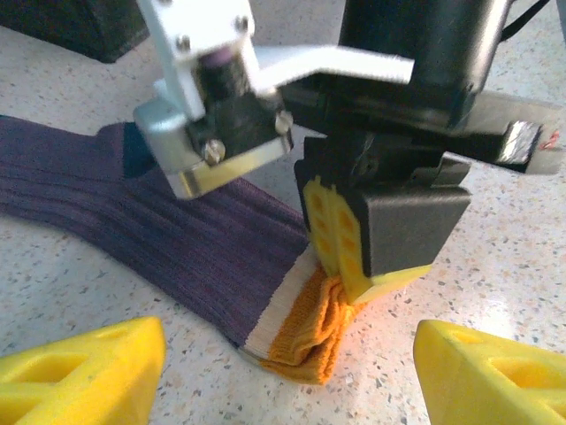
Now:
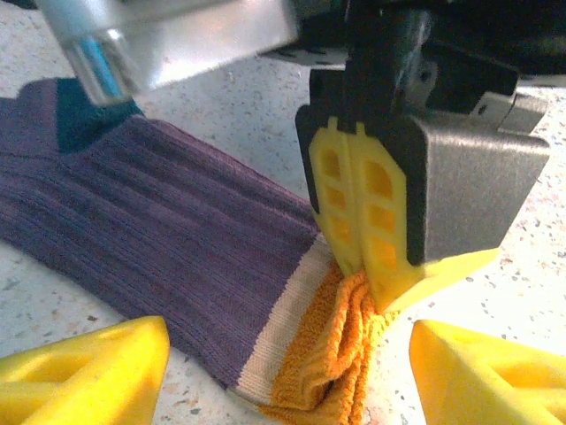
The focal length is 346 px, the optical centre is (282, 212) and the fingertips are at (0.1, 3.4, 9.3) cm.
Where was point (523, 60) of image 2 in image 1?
[443, 145]
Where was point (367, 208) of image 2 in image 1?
[340, 236]
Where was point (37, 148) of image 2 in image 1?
[110, 174]
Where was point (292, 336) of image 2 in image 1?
[286, 314]
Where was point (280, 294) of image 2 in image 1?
[279, 284]
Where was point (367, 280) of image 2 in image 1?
[341, 281]
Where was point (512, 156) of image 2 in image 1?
[436, 207]
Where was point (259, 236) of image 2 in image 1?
[266, 242]
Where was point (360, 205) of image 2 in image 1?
[335, 234]
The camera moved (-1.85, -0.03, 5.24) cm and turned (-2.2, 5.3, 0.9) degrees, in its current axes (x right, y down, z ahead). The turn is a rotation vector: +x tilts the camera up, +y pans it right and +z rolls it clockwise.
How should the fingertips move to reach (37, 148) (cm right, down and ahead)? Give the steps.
In image 1: (110, 174)
Lens distortion: small
With the camera's turn undone = (110, 174) rotated by (2.2, -5.3, -0.9) degrees = (66, 161)
Shift in x = 66 - 37 = 29 px
Pixels from centre = 66 - 282 = -216 px
Depth = (focal length * move right - pixels from centre * move ahead) / shift = (346 * (-1.85) - (-216) * 5.24) / 29 = (-640.1 - (-1131.84)) / 29 = 491.74 / 29 = 17.0 cm
Right of the camera ~ -12.3 cm
Down from the camera ~ -3.2 cm
From the fingertips = (right, down, depth) - fingertips = (-12.3, -3.2, 17.0) - (0.1, 3.4, 9.3) = (-12.4, -6.6, 7.7) cm
Would the fingertips close on that exact spot? no
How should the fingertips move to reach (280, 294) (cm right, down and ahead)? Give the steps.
In image 1: (279, 284)
Lens distortion: small
With the camera's turn undone = (279, 284) rotated by (2.2, -5.3, -0.9) degrees = (248, 271)
Shift in x = 248 - 280 = -32 px
Pixels from centre = 248 - 282 = -34 px
Depth = (focal length * move right - pixels from centre * move ahead) / shift = (346 * (-1.85) - (-34) * 5.24) / (-32) = (-640.1 - (-178.16)) / (-32) = -461.94 / (-32) = 14.4 cm
Right of the camera = (x - centre x) * depth / focal length = (280 - 282) * 14.4 / 346 = -0.1 cm
Down from the camera = (y - centre y) * depth / focal length = (294 - 212) * 14.4 / 346 = 3.4 cm
From the fingertips = (right, down, depth) - fingertips = (-0.1, 3.4, 14.4) - (0.1, 3.4, 9.3) = (-0.2, 0.0, 5.1) cm
Would the fingertips close on that exact spot? no
